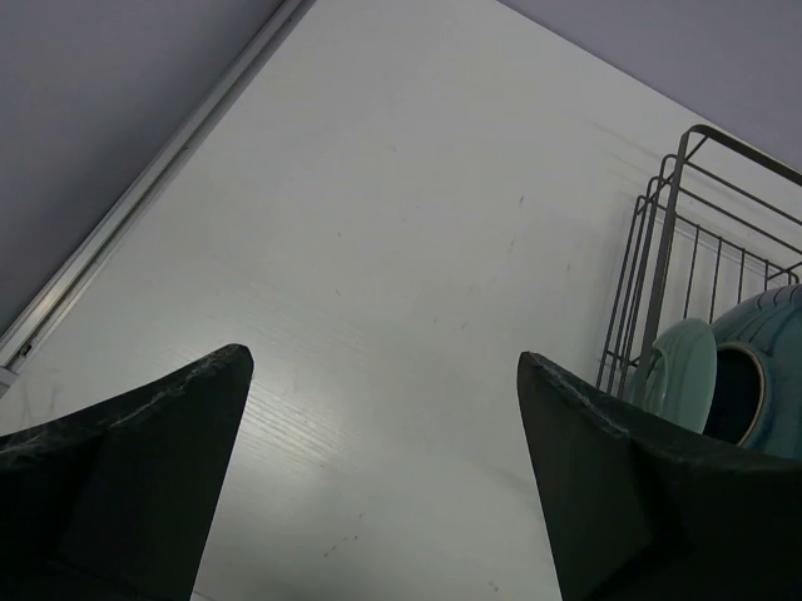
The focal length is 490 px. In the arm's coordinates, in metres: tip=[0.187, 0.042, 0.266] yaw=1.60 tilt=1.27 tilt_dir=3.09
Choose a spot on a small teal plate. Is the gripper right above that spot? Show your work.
Small teal plate: at (681, 381)
Where the gripper would land: (308, 444)
Error right in the picture ~ 0.240 m
Error up in the picture ~ 0.037 m
Picture right, in the arm's axes = (cos(yaw), sin(yaw)) = (cos(1.60), sin(1.60)) = (-0.029, 1.000)
Picture up, in the arm's axes = (-sin(yaw), cos(yaw)) = (-1.000, -0.029)
Move = error right * picture right + error up * picture up = 0.240 * (-0.029, 1.000) + 0.037 * (-1.000, -0.029) = (-0.044, 0.239) m
New position = tip + move = (0.187, 0.042) + (-0.044, 0.239) = (0.143, 0.281) m
Length of the move = sqrt((-0.044)**2 + 0.239**2) = 0.243 m
Lined up (within 0.02 m)? 0.243 >= 0.02, so no
